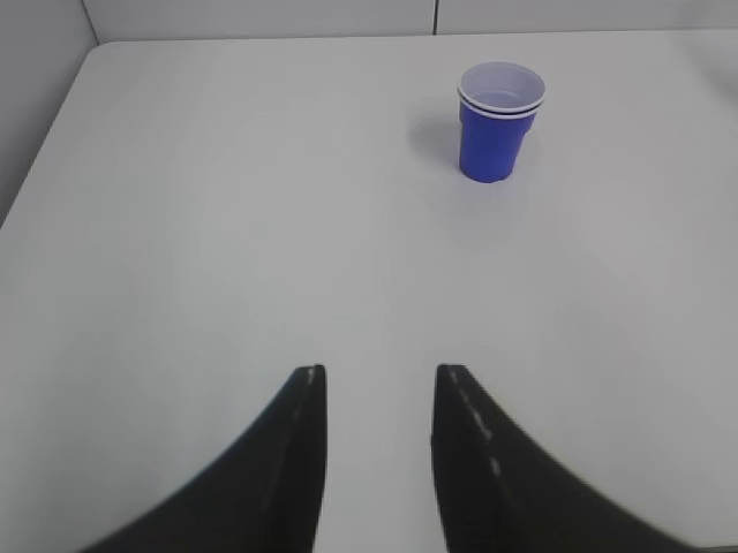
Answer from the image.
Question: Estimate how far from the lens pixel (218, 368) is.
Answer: About 39.7 cm.

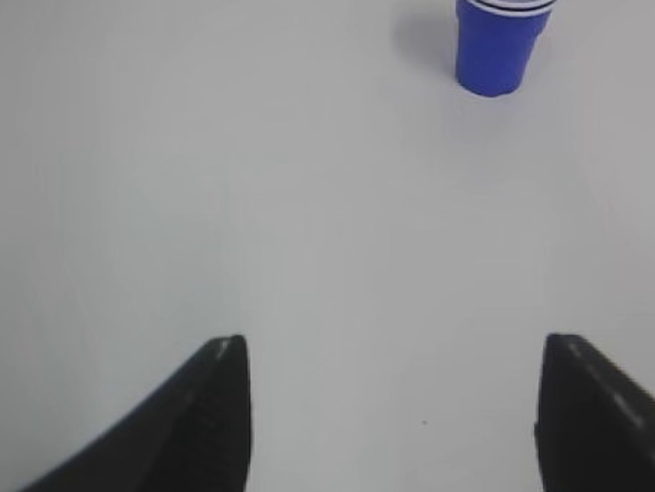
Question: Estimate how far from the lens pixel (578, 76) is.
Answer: About 52.6 cm.

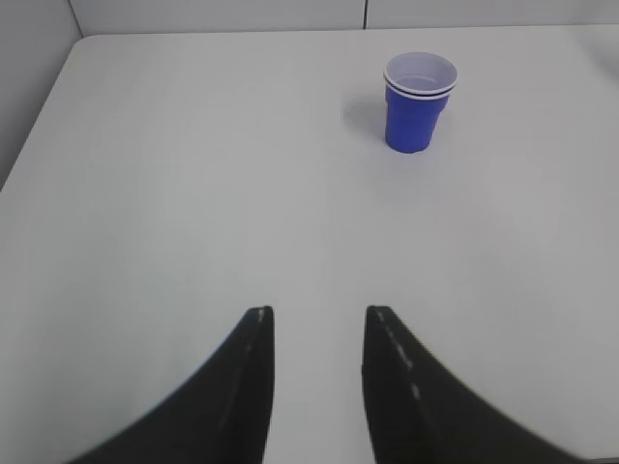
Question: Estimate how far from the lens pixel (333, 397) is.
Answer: About 35.0 cm.

